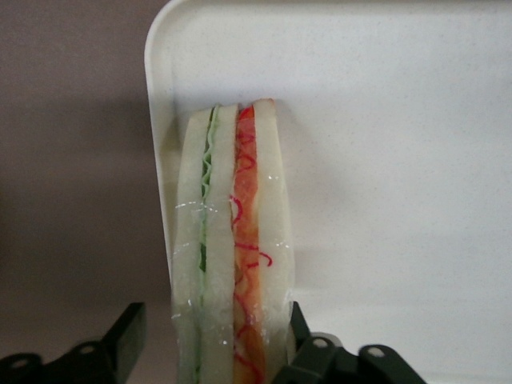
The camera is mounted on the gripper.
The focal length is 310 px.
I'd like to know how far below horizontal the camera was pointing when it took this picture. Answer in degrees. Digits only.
70
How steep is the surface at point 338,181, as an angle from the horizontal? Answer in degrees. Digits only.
1
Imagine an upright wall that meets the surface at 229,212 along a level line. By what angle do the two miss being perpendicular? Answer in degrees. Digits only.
45
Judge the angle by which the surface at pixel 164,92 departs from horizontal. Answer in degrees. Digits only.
28
